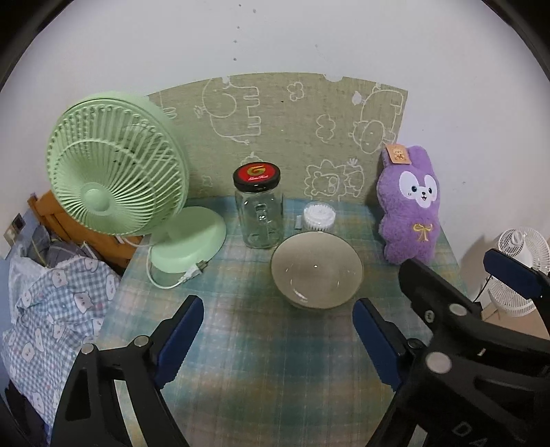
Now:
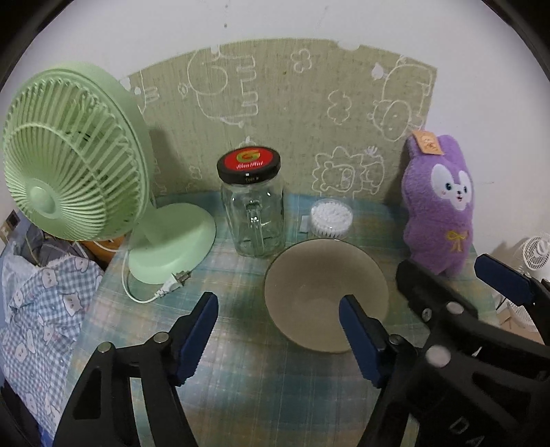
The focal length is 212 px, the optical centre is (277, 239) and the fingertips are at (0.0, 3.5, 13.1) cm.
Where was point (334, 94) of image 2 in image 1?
[321, 117]
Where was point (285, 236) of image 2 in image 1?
[283, 232]
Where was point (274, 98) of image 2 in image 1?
[274, 121]
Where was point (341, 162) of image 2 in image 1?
[328, 172]
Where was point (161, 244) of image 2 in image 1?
[180, 240]
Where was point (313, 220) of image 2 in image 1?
[305, 218]
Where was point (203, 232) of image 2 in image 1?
[216, 230]
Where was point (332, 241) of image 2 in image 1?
[321, 233]
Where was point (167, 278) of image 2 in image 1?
[189, 266]
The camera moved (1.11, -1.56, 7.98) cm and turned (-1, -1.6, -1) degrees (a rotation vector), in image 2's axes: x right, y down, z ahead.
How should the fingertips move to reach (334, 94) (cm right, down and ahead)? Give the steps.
Same point in image 1: (321, 117)
Lens distortion: too large to triangulate
Depth by eye ≈ 23.3 cm
Right of the camera ≈ 7.8 cm
Down from the camera ≈ -20.1 cm
Offset = (right, down, depth) - fingertips = (7.8, -20.1, 23.3) - (0.0, 3.5, 13.1) = (7.8, -23.6, 10.2) cm
Between the fingers? no
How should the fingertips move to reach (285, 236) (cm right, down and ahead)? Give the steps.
Same point in image 1: (283, 232)
Lens distortion: small
Without the rotation = (283, 232) rotated by (1, 1.6, 1) degrees = (289, 228)
Disparity in y = 228 - 236 = -8 px, too small to triangulate
Depth by eye ≈ 30.2 cm
Right of the camera = (x - centre x) * depth / focal length = (285 - 277) * 30.2 / 212 = 1.1 cm
Down from the camera = (y - centre y) * depth / focal length = (236 - 239) * 30.2 / 212 = -0.4 cm
Offset = (right, down, depth) - fingertips = (1.1, -0.4, 30.2) - (0.0, 3.5, 13.1) = (1.1, -3.9, 17.1) cm
Between the fingers? no
